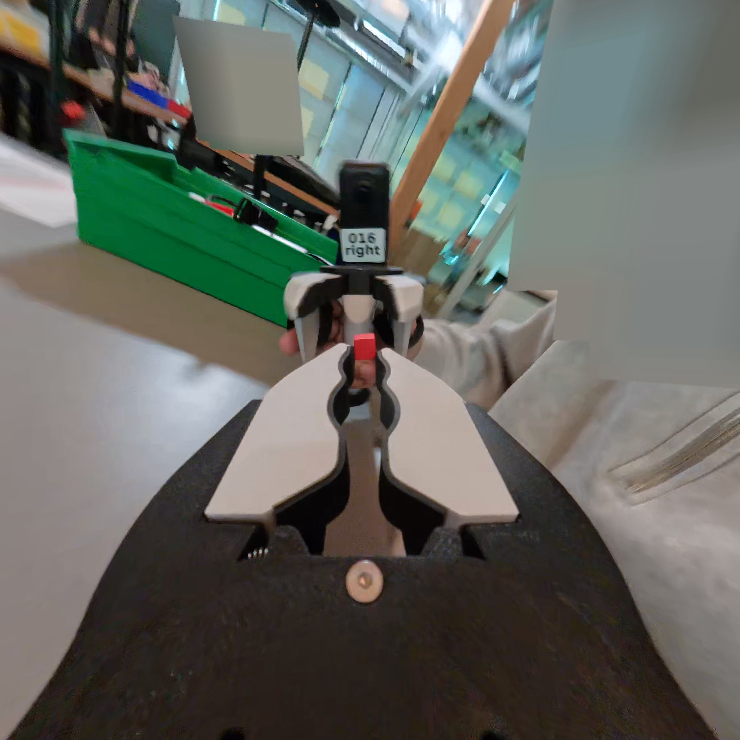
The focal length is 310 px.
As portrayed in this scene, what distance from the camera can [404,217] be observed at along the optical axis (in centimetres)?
266.9

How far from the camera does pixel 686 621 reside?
140 mm

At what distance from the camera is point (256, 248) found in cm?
35.3

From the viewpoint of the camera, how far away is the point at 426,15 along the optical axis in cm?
334.2

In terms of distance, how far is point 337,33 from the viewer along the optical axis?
4773 mm

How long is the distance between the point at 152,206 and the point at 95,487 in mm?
301

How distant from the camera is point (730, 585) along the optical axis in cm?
13.3

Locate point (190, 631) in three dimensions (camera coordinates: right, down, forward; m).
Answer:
(-0.026, 0.038, 0.045)

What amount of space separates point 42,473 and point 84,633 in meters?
0.159

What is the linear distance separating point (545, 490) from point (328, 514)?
0.161ft

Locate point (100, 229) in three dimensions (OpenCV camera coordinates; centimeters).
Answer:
(-29.7, -15.4, 34.2)

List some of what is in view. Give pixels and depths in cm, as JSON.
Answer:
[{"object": "grey table", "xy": [100, 400], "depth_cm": 20.1}, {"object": "green bin", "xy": [180, 224], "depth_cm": 33.8}, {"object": "small red block", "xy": [364, 345], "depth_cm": 13.7}]

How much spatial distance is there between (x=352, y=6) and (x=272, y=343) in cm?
557.9

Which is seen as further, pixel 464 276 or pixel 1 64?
pixel 464 276

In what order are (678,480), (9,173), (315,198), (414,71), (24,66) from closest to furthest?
(678,480) → (9,173) → (315,198) → (24,66) → (414,71)

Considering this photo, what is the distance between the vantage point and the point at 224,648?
43mm

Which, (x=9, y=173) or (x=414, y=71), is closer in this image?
(x=9, y=173)

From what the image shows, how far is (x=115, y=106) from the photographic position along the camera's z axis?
100.6 centimetres
